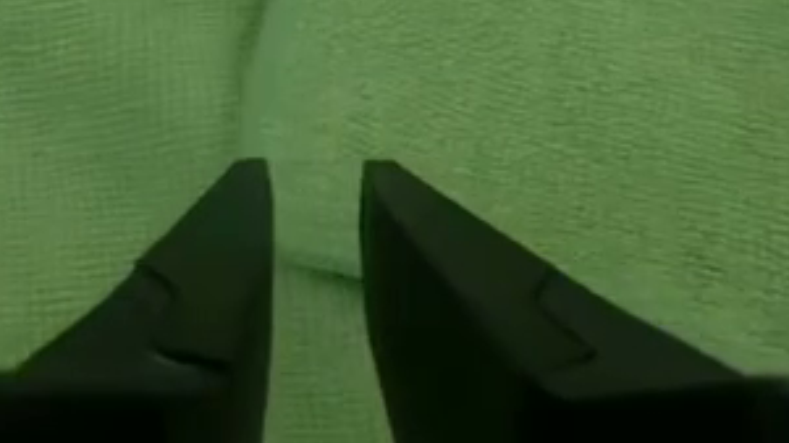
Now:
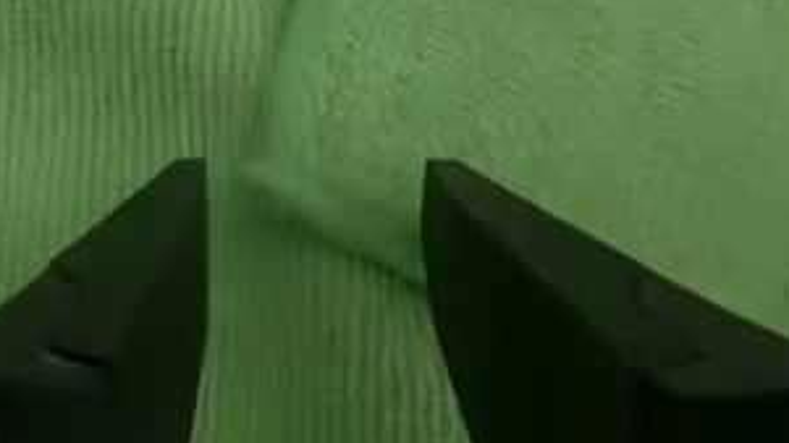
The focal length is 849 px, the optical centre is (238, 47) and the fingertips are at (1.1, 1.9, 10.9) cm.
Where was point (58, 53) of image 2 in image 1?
[53, 122]
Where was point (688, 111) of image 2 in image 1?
[592, 111]
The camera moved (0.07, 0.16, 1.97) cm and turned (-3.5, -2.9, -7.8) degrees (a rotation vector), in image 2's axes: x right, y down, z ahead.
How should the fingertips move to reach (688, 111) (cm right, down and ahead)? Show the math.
Match in image 1: (592, 111)
Lens distortion: small
Corrected for the turn = (592, 111) rotated by (3.5, 2.9, 7.8) degrees = (633, 111)
Shift in x = 633 − 688 = -55 px
Pixels from centre = 633 − 238 = 395 px
Depth = (focal length × move right − pixels from centre × move ahead) / shift = (849 × 0.07 − 395 × 1.97) / (-55) = (59.43 − 778.15) / (-55) = -718.72 / (-55) = 13.1 cm
Right of the camera = (x − centre x) × depth / focal length = (688 − 238) × 13.1 / 849 = 6.9 cm
Down from the camera = (y − centre y) × depth / focal length = (111 − 47) × 13.1 / 849 = 1.0 cm
From the fingertips = (right, down, depth) − fingertips = (6.9, 1.0, 13.1) − (1.1, 1.9, 10.9) = (5.8, -0.9, 2.2) cm
Between the fingers? no
